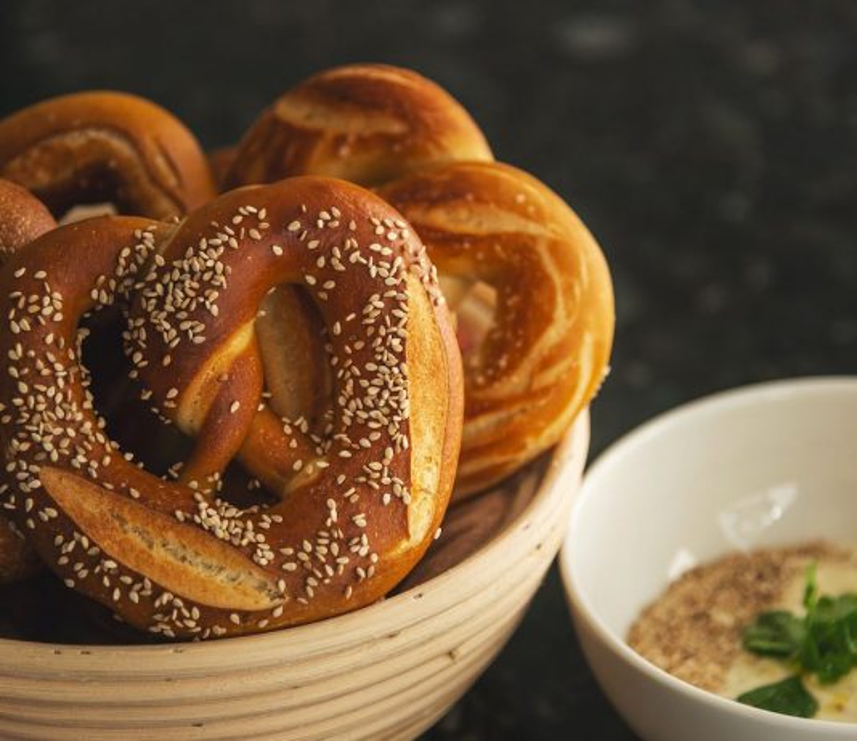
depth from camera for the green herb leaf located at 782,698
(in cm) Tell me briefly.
Depth: 61.7 cm.

